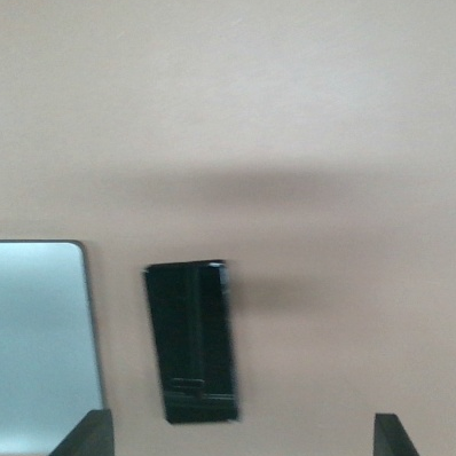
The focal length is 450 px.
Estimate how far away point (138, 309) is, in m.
0.40
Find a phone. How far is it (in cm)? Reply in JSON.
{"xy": [193, 342], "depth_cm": 40.2}
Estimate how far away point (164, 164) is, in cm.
36.5
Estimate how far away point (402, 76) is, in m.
0.35
